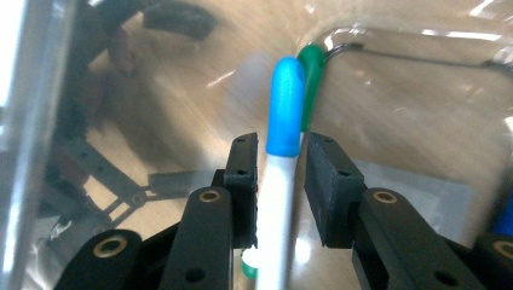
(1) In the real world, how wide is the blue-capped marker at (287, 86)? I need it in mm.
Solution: 15
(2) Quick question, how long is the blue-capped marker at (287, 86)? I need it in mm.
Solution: 47
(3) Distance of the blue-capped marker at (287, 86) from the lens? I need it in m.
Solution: 0.123
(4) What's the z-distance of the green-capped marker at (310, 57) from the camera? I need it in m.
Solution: 0.137
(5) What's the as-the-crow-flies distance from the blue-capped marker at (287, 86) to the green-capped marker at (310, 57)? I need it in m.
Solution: 0.027
